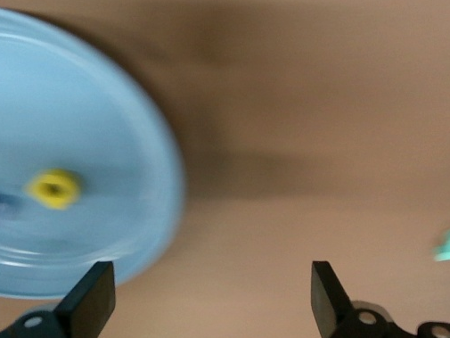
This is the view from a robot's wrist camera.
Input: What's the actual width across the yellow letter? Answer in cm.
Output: 2.8 cm
